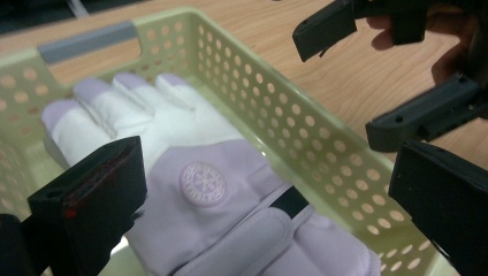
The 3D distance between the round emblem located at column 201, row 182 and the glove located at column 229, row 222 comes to 2.9 centimetres.
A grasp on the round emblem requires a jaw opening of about 2.7 centimetres.
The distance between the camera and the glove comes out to 14.4 centimetres.
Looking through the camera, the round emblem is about 15.2 centimetres away.
